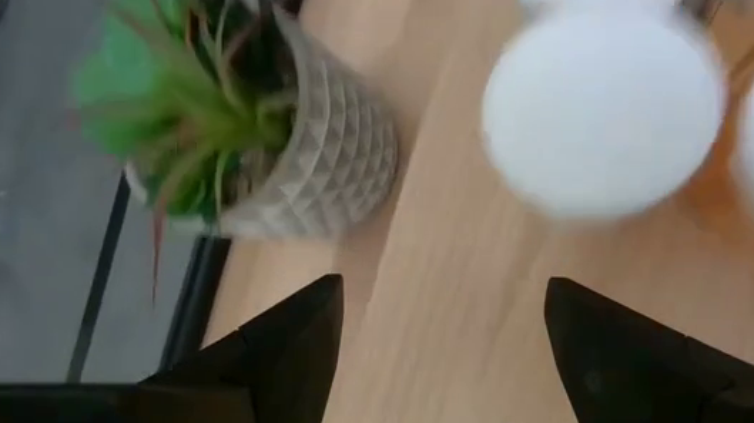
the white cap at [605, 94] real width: 0.04 metres
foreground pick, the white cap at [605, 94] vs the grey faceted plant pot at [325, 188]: the white cap
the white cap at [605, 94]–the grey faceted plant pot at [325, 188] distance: 0.19 metres
